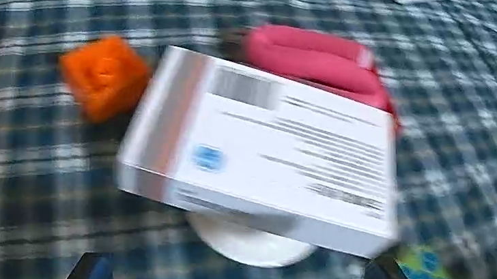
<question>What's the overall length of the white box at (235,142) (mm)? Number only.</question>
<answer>103</answer>
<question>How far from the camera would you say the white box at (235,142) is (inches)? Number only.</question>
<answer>6.0</answer>
